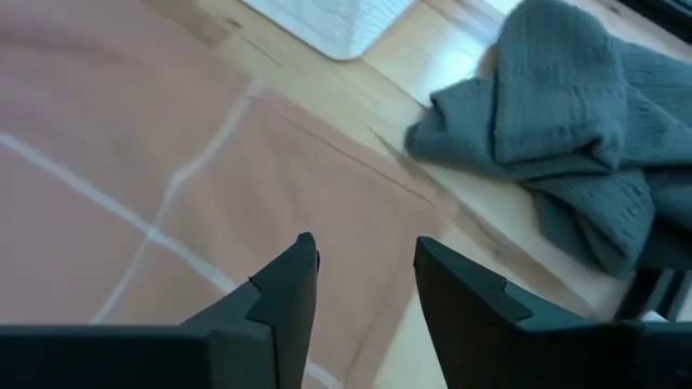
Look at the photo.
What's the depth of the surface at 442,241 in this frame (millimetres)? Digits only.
245

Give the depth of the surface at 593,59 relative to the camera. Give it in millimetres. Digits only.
248

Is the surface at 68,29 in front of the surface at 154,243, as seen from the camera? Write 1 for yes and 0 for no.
0

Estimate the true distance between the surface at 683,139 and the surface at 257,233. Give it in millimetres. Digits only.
277

